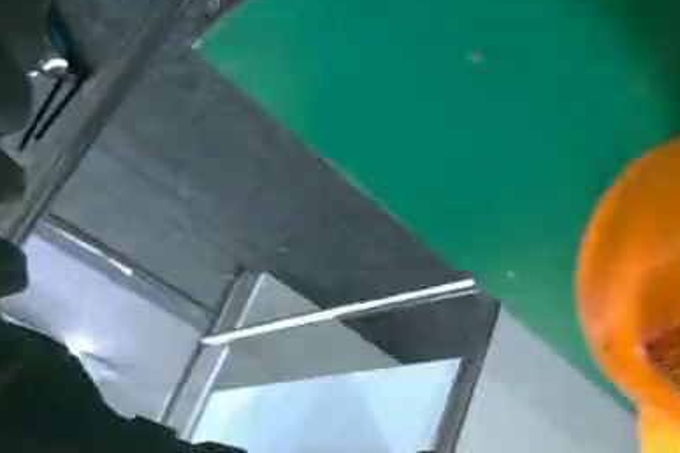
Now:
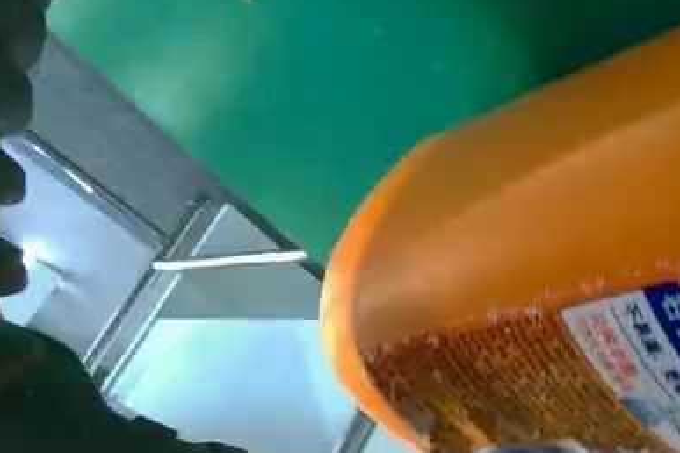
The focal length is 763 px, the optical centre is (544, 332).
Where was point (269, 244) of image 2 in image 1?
[310, 306]
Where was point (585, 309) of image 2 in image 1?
out of view
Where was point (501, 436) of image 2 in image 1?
out of view
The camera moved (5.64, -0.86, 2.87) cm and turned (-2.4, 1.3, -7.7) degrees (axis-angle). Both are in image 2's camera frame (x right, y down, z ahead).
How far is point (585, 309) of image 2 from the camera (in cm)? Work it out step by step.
Same point in image 1: out of view, so can't triangulate
Estimated depth ≈ 11.6 cm
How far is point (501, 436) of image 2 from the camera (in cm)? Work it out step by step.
Same point in image 1: out of view, so can't triangulate
Estimated depth ≈ 15.4 cm
